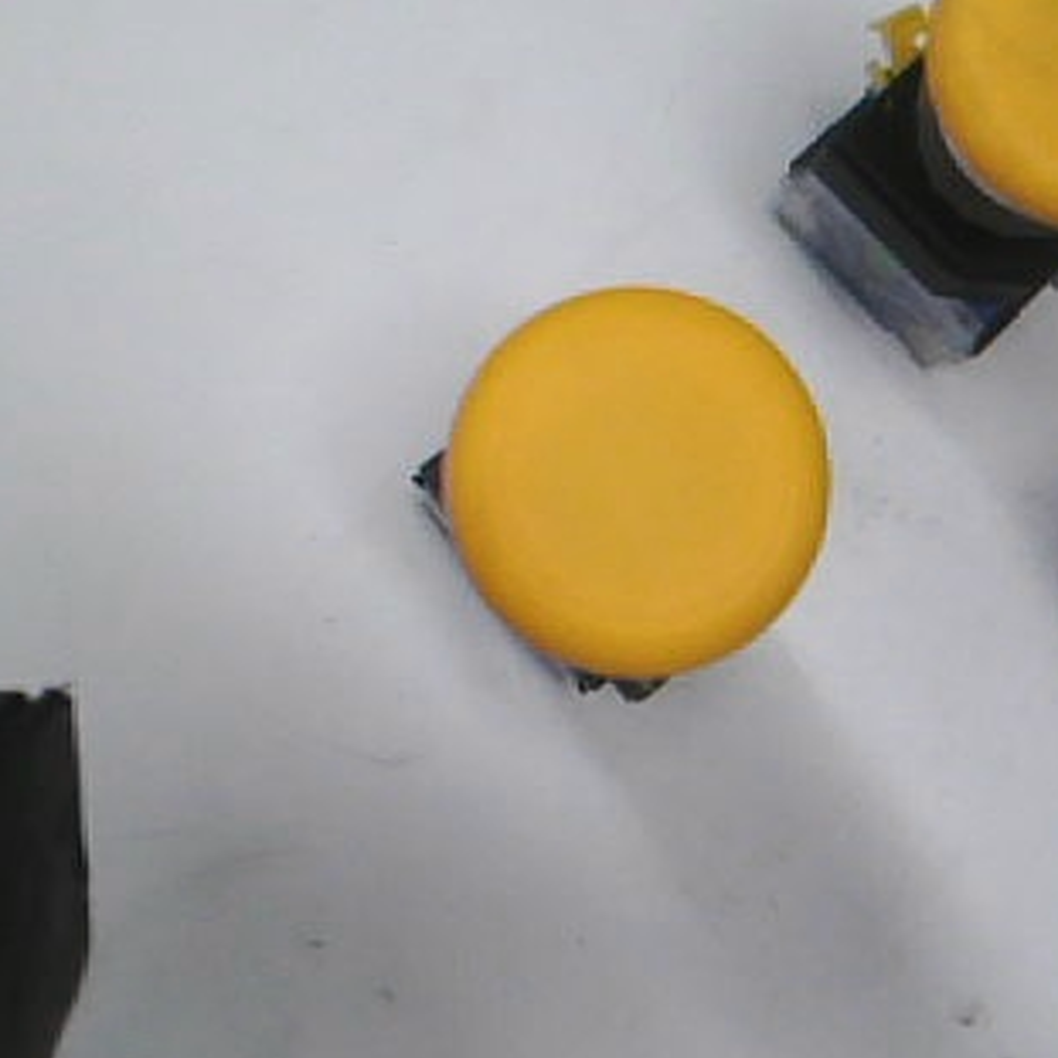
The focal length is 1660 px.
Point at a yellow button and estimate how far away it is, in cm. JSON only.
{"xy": [634, 471], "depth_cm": 16.1}
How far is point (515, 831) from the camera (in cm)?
22.7
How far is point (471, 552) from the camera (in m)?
0.159
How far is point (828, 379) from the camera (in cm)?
24.2
